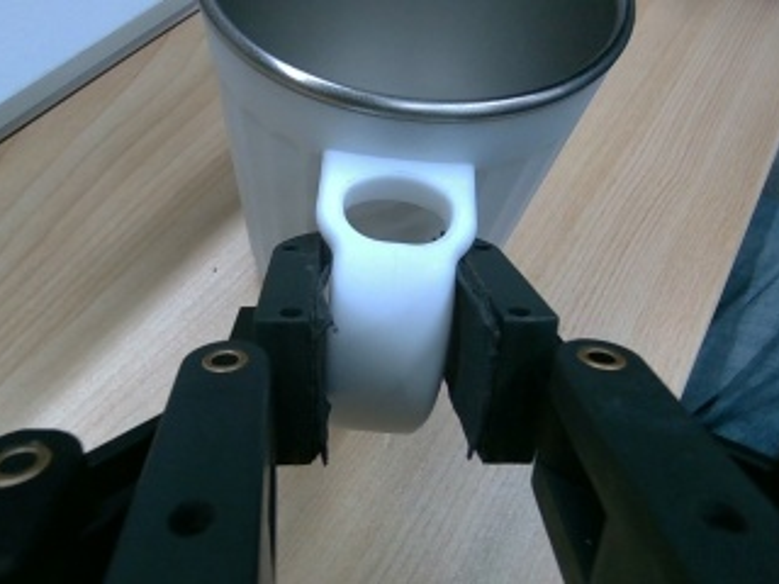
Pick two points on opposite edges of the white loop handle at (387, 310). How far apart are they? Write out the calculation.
Real size ~ 4.8 cm
Opposite edges: (376, 430), (401, 161)
Size in pixels = sqrt((401 - 376)**2 + (430 - 161)**2) = 270 px
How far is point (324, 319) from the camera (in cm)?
8.1
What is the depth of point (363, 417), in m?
0.093
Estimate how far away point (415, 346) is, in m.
0.087
